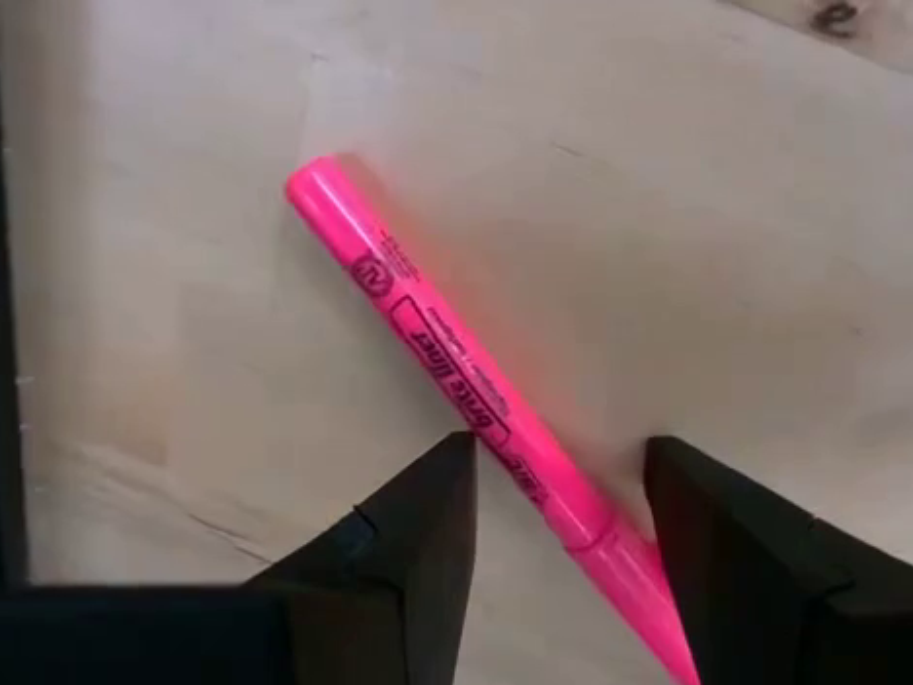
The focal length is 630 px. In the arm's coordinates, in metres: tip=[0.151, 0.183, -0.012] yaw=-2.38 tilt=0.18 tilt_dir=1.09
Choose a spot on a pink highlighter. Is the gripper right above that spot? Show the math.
Pink highlighter: at (611, 549)
Spot straight below the gripper: (576, 466)
Error right in the image ~ 0.007 m
Error up in the image ~ -0.007 m
Image right, in the arm's axes = (cos(yaw), sin(yaw)) = (cos(-2.38), sin(-2.38)) = (-0.724, -0.690)
Image up, in the arm's axes = (-sin(yaw), cos(yaw)) = (0.690, -0.724)
Move = error right * image right + error up * image up = 0.007 * (-0.724, -0.690) + (-0.007) * (0.690, -0.724) = (-0.010, 0.000) m
Goal = tip + move = (0.151, 0.183) + (-0.010, 0.000) = (0.141, 0.183) m
Distance to move = sqrt((-0.010)**2 + 0.000**2) = 0.010 m
Lined up (within 0.02 m)? 0.010 < 0.02, so yes
